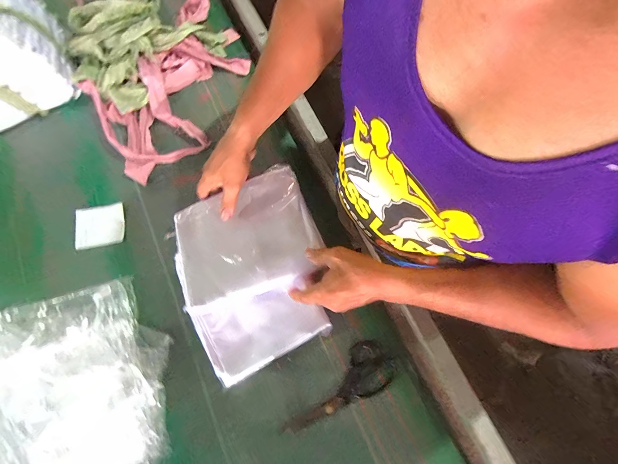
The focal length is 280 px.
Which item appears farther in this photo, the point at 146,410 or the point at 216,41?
the point at 216,41

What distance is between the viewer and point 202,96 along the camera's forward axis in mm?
624

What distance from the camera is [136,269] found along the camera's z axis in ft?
1.771

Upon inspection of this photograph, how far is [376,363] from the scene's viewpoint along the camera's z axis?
0.459m

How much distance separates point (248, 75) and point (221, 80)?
2.41 inches

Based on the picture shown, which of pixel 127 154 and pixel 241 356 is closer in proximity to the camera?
pixel 241 356

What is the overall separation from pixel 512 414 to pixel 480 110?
1.607 meters

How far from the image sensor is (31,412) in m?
0.433

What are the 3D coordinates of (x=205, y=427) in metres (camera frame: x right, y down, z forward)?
(-0.176, 0.332, 0.472)

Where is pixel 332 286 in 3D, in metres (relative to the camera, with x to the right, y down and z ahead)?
(0.032, 0.074, 0.384)

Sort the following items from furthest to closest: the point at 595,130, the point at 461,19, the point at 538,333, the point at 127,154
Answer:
the point at 127,154 → the point at 538,333 → the point at 461,19 → the point at 595,130

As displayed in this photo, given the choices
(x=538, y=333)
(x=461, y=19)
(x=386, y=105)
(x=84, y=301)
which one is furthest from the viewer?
(x=84, y=301)

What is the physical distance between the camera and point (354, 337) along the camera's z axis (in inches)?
18.90

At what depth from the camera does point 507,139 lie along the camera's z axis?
182mm

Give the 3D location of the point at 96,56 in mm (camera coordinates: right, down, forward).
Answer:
(-460, -379, 603)

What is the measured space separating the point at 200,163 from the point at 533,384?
1.652 m

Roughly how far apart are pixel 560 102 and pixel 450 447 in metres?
0.499

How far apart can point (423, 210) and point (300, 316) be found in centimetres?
27.5

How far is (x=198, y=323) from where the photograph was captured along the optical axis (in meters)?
0.469

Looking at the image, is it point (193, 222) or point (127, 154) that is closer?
point (193, 222)

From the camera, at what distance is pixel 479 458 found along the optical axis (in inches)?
16.77

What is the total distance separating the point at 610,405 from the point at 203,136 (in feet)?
6.215

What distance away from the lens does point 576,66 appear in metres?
0.144
